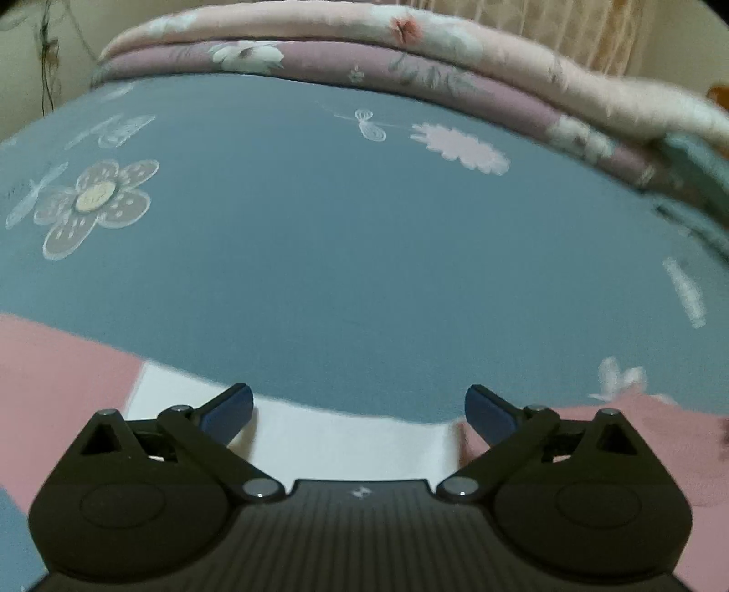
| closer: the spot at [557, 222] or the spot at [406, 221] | the spot at [406, 221] |
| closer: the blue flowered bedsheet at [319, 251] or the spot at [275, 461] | the spot at [275, 461] |
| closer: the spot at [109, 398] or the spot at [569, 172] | the spot at [109, 398] |
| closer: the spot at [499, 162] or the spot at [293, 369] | the spot at [293, 369] |
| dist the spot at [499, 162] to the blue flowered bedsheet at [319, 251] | 33 centimeters |
